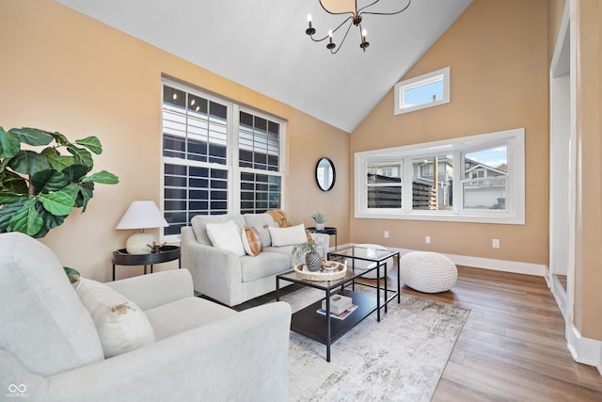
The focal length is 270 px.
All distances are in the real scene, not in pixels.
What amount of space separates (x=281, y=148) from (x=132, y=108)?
2166 millimetres

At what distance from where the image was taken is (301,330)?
1.91 metres

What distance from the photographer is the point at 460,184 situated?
14.8 feet

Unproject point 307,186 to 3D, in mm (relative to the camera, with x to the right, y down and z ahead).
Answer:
(106, -245, 4633)

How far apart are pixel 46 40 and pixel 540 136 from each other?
554cm

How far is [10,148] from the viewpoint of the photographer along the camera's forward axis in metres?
1.43

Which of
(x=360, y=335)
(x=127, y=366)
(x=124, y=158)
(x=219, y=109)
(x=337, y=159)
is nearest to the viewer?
(x=127, y=366)

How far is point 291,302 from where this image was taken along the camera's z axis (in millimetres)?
2689

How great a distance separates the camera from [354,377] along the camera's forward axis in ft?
5.26

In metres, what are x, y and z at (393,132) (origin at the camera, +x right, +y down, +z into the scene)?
(1.73, -1.28, 4.98)

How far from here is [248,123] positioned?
3.84m

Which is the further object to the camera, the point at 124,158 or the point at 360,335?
the point at 124,158

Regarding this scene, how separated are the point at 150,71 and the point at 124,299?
2.57 m

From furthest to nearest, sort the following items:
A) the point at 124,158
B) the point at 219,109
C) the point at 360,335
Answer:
1. the point at 219,109
2. the point at 124,158
3. the point at 360,335

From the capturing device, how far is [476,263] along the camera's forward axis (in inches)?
163

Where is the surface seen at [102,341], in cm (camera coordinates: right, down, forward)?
(-62, 44, 83)

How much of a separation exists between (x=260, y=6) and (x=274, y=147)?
6.10 feet

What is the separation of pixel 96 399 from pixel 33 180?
5.11 ft

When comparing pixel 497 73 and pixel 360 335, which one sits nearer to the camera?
pixel 360 335

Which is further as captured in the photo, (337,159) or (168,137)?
(337,159)

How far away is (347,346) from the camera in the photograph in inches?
76.4

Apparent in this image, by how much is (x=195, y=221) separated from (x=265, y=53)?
2.23m

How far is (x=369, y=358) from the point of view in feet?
5.91
